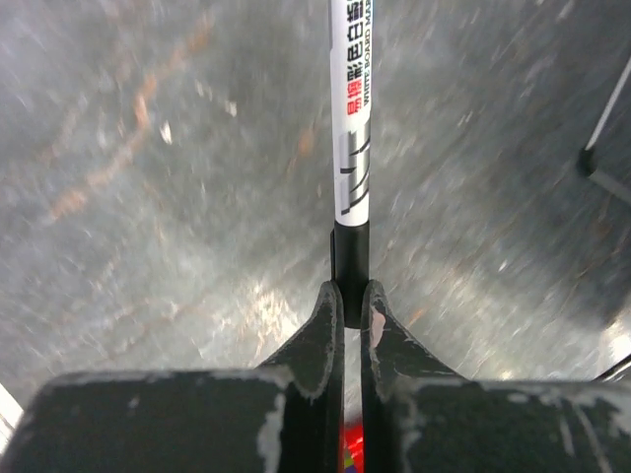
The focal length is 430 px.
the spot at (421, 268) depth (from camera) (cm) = 34.8
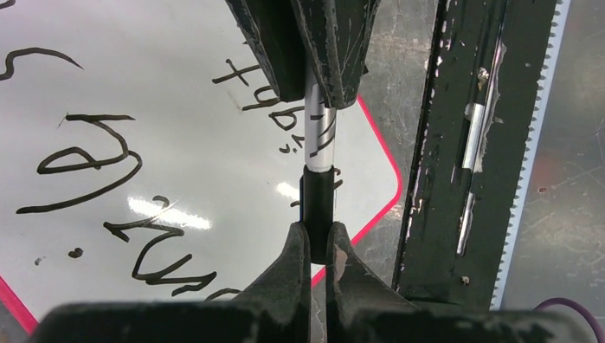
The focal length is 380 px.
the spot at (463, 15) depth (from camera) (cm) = 37.3
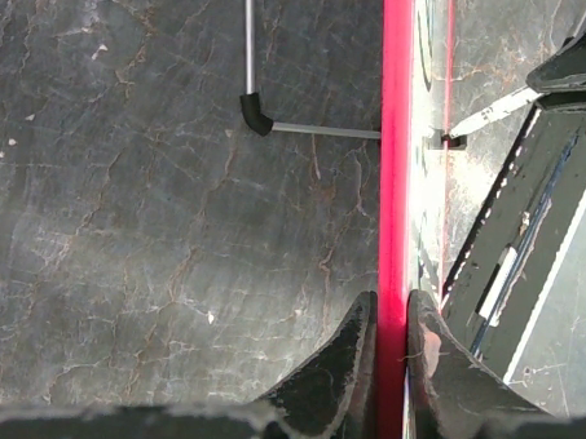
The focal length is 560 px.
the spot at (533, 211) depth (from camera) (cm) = 48.6
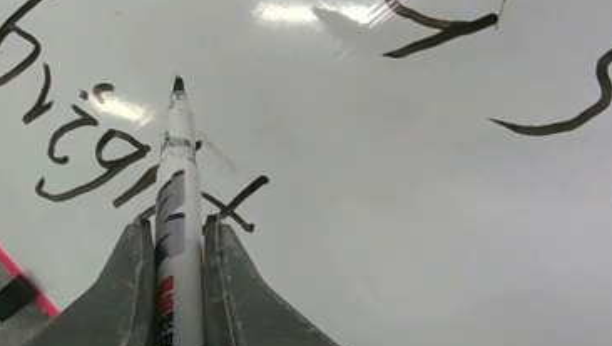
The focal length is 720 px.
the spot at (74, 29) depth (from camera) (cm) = 27.1
